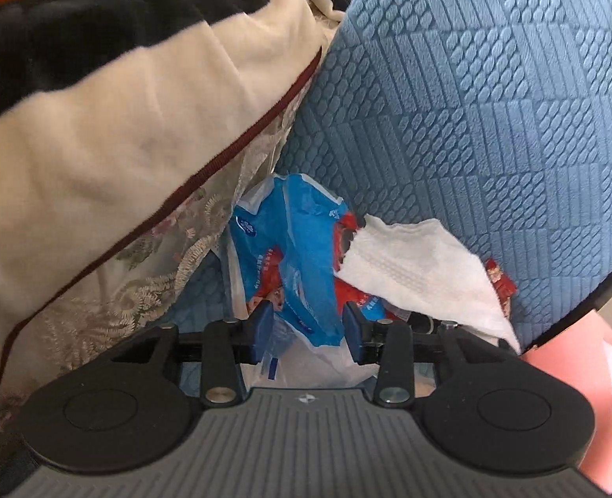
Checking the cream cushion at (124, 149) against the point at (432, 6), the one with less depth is the cream cushion at (124, 149).
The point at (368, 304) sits 0.200 metres from the camera.
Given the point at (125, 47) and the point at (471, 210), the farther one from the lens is the point at (471, 210).
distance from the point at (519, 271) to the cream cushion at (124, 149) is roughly 0.324 metres
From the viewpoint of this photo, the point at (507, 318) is 0.236 metres away.
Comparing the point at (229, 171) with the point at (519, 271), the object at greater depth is the point at (519, 271).
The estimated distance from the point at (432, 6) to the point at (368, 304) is 0.224 metres.
